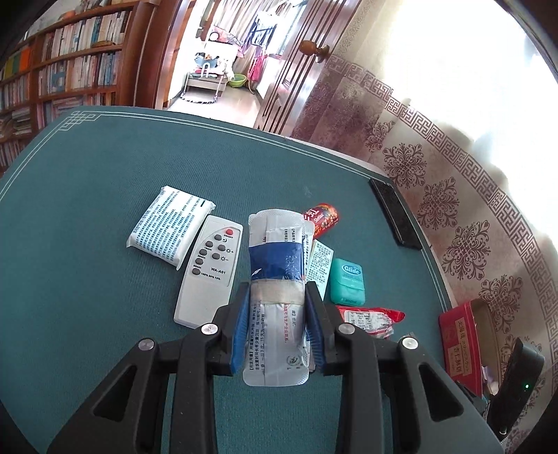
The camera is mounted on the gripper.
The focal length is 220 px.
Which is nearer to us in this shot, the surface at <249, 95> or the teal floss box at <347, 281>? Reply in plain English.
Comparing how far the surface at <249, 95> and the teal floss box at <347, 281> are from the camera, the nearer is the teal floss box at <347, 281>.
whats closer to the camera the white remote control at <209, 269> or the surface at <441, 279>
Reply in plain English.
The nearer to the camera, of the white remote control at <209, 269> and the surface at <441, 279>, is the white remote control at <209, 269>.
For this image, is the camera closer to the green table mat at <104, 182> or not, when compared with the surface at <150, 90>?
yep
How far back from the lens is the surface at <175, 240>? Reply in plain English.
The distance from the camera to the surface at <175, 240> comes out to 16.0 cm.
